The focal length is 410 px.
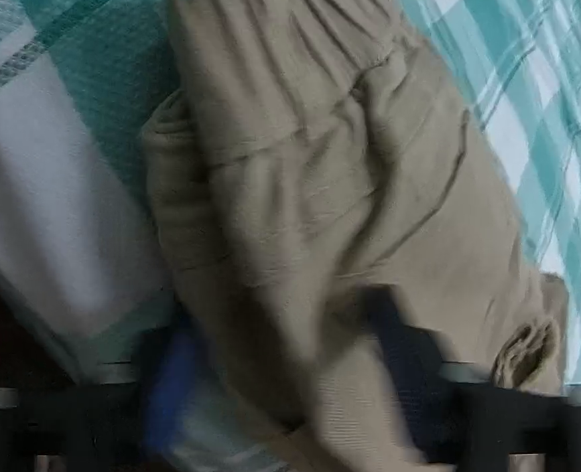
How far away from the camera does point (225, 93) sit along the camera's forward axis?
9.3 centimetres

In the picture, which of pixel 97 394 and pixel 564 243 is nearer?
pixel 97 394

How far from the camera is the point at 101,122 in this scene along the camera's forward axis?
9.8 cm

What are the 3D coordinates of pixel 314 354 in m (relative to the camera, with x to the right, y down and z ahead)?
(0.007, 0.033, 0.113)

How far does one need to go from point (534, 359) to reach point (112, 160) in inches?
12.55

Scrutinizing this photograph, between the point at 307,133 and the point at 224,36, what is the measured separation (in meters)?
0.034

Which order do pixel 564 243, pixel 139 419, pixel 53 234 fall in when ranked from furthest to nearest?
pixel 564 243, pixel 53 234, pixel 139 419

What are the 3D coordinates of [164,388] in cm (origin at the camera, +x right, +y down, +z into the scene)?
(-2.6, 3.2, 8.0)

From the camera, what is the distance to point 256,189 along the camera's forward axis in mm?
97

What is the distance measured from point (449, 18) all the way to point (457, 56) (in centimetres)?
3.3

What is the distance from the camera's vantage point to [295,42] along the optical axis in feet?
0.357

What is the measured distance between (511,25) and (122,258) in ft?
1.478

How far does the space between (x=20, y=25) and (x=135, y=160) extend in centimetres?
5.1

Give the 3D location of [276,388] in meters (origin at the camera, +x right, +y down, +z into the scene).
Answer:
(-0.004, 0.046, 0.119)

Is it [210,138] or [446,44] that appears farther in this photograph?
[446,44]

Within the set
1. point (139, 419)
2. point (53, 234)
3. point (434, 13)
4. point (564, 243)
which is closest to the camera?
point (139, 419)

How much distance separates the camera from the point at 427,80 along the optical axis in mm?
155

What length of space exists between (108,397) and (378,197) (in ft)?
0.313

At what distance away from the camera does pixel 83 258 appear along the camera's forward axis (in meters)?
0.108

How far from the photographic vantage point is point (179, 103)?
9.9 centimetres

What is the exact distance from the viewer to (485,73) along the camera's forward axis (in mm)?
309

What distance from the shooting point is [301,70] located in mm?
109
